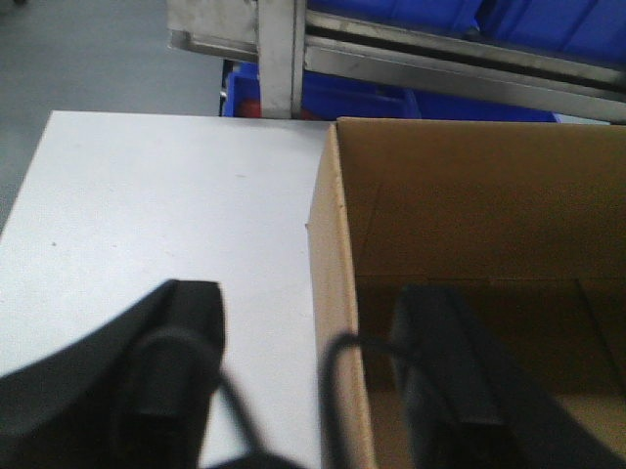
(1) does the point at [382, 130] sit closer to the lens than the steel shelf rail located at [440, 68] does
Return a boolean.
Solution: True
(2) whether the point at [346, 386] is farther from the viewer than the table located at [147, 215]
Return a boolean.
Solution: False
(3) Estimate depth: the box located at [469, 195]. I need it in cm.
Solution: Estimated at 43.3 cm.
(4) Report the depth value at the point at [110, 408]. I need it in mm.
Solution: Roughly 74 mm from the viewpoint.
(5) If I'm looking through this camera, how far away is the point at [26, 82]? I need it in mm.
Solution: Its depth is about 1816 mm.
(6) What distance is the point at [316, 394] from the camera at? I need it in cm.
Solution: Somewhere near 46.4 cm.
